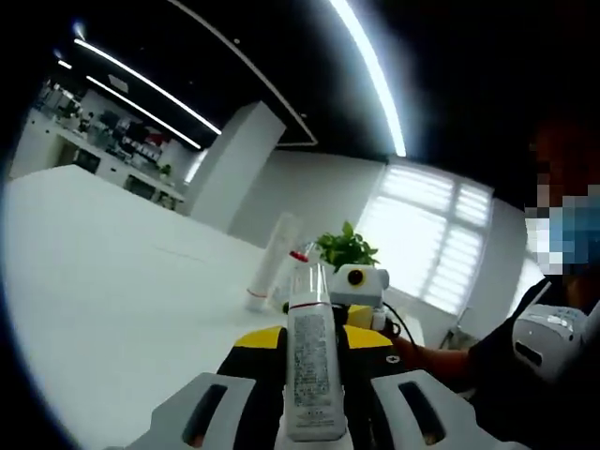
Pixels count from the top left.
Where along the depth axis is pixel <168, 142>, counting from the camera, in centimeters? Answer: 410.7
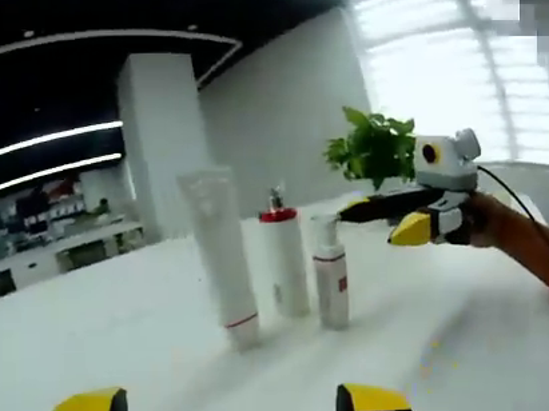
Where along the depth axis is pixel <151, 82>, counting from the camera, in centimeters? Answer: 262.9
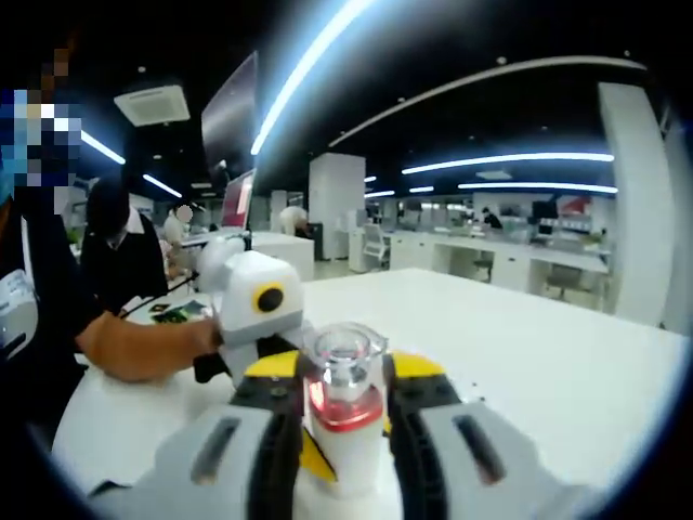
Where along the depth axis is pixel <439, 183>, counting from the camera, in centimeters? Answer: 557.0
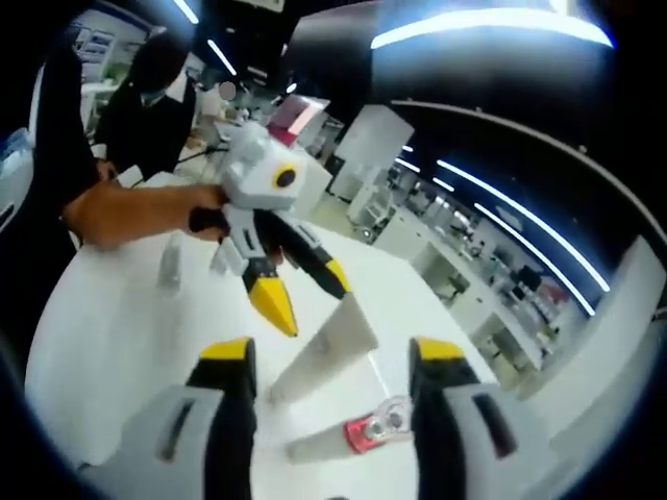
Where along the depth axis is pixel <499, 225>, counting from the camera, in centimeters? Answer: 470.4
